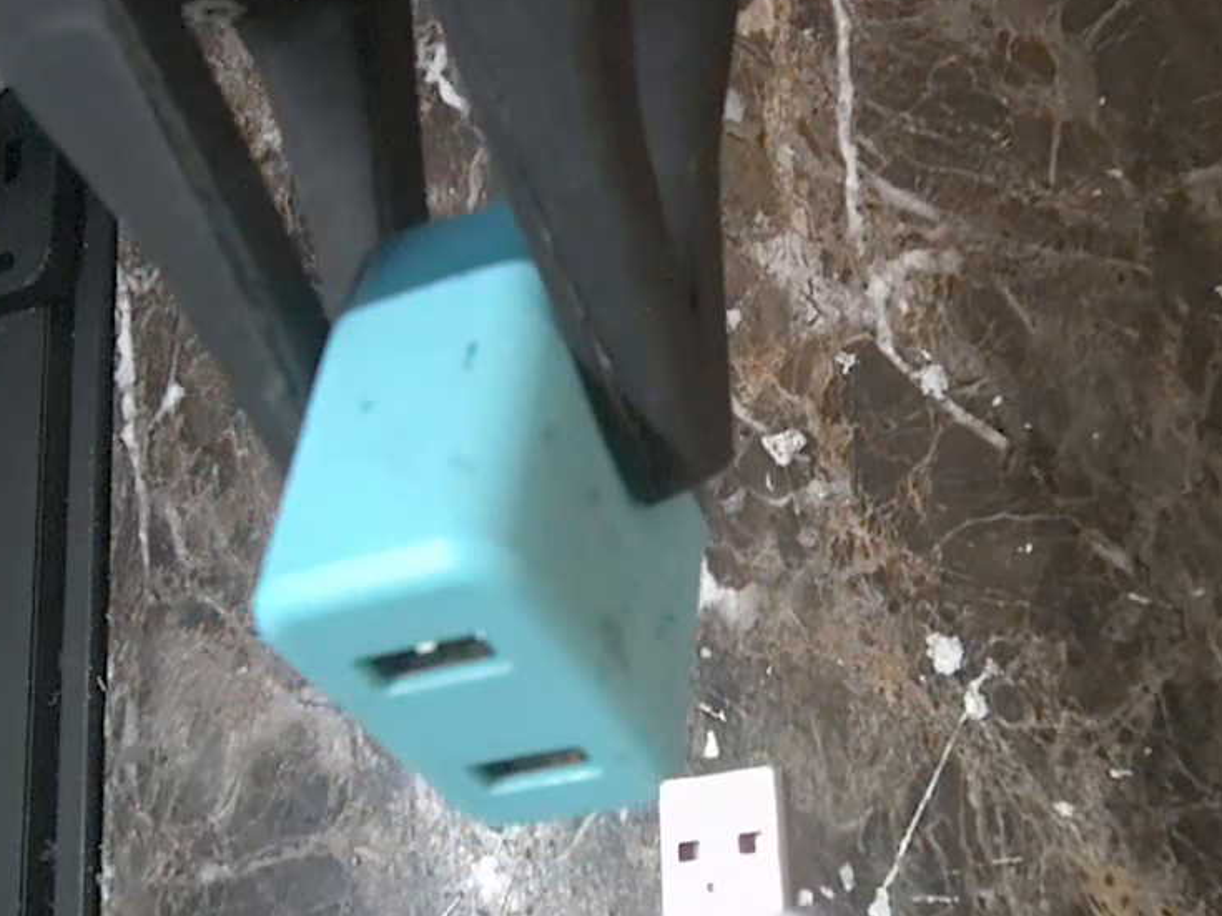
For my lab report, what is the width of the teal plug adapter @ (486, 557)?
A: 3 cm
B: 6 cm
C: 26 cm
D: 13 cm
A
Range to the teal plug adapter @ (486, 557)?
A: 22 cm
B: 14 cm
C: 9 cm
C
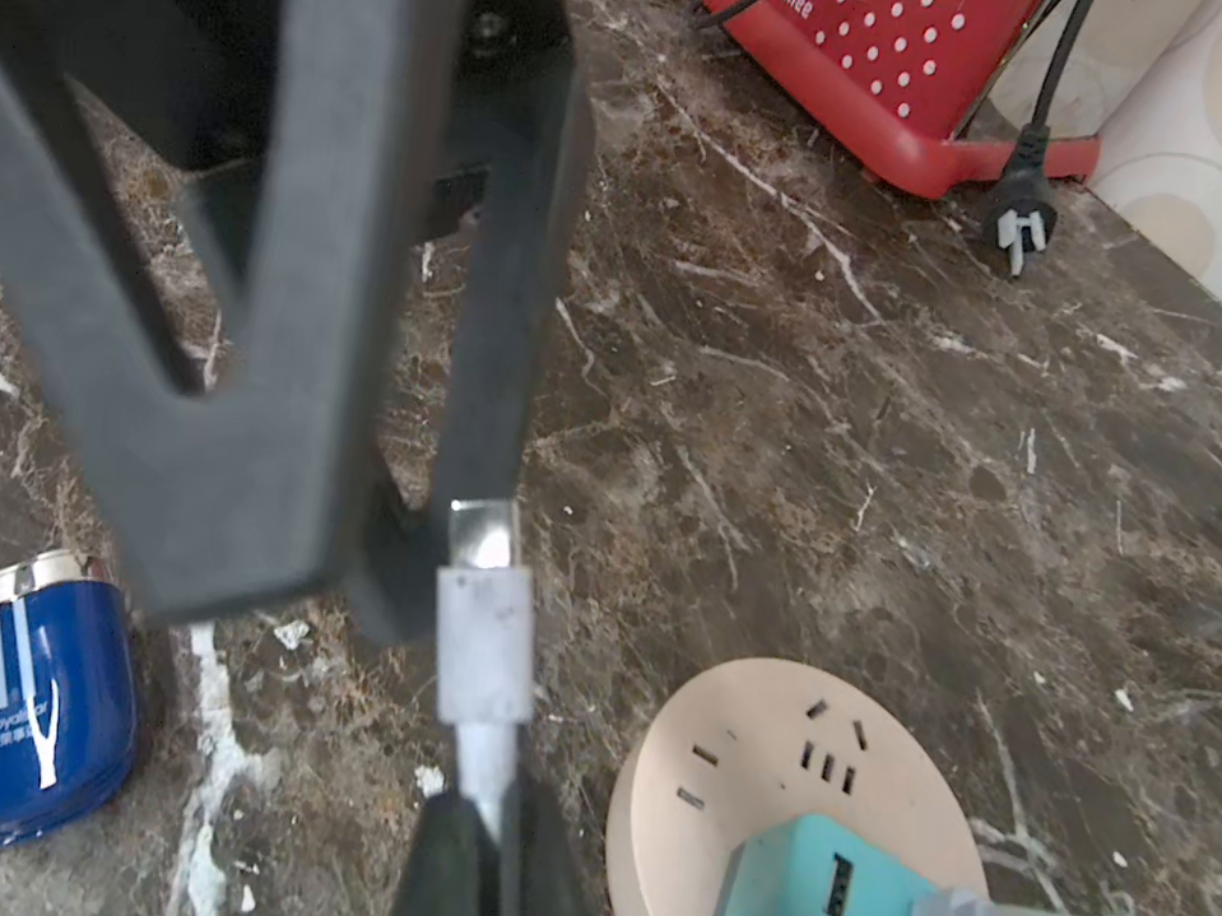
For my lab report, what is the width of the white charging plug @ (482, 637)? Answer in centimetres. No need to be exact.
1 cm
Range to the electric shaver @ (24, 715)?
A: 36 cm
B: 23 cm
B
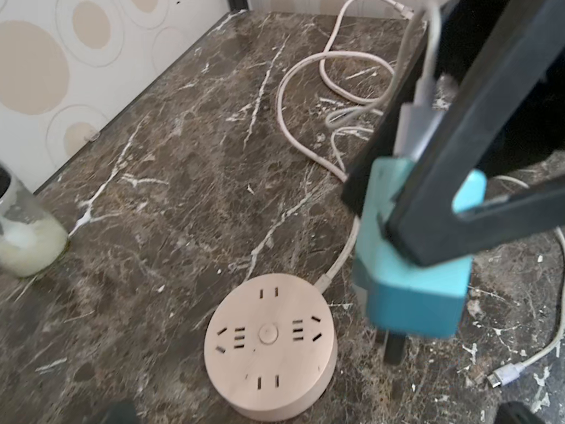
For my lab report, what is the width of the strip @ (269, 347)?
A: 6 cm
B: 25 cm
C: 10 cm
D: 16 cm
C
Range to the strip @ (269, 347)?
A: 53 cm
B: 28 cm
B
